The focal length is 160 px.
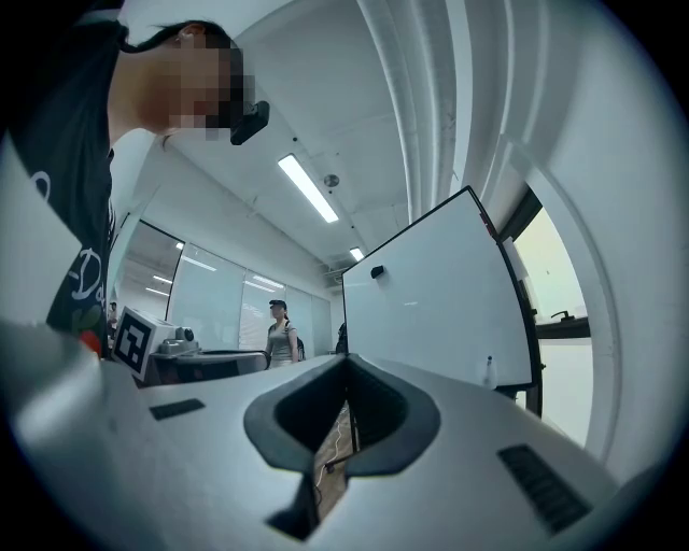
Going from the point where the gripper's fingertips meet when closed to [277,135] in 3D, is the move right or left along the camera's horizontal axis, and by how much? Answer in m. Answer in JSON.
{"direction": "left", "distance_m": 0.901}

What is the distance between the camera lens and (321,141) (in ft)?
5.729

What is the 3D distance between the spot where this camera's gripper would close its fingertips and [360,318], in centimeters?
116.4

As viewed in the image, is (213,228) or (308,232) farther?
(308,232)

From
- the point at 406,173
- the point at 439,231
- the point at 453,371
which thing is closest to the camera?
the point at 453,371

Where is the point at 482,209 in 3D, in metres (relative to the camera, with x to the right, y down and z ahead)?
(0.614, -0.298, 0.581)

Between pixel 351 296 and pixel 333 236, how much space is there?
263.7 cm

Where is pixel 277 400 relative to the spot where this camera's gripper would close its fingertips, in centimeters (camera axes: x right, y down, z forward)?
(-1.9, -0.5, -5.7)

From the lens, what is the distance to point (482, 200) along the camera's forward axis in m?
0.899

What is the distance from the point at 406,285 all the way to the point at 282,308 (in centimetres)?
138.8

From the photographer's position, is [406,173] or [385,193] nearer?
[406,173]

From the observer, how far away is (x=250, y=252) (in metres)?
2.800

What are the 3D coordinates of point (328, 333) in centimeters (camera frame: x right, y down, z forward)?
(-53.1, 170.6, 459.4)

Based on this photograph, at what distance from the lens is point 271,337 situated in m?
1.532

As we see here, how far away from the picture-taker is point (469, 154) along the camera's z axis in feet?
2.390

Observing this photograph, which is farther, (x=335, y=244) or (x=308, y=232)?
(x=335, y=244)

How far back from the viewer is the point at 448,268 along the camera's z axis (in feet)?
2.335

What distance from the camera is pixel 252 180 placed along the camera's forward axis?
2217 mm

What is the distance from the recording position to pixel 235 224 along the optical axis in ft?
8.338

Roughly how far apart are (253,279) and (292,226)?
1392 mm

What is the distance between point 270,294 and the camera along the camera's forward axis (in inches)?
123.11

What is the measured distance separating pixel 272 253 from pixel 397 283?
3070 millimetres

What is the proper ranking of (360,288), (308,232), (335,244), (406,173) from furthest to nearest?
(335,244) > (308,232) > (360,288) > (406,173)

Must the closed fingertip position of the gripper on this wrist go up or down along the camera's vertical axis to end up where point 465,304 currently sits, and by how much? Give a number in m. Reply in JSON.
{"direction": "down", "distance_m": 0.075}

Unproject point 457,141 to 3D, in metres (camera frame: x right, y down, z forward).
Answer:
(0.680, -0.827, 0.721)

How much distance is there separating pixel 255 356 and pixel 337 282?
4950 mm

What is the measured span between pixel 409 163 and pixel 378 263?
686 mm
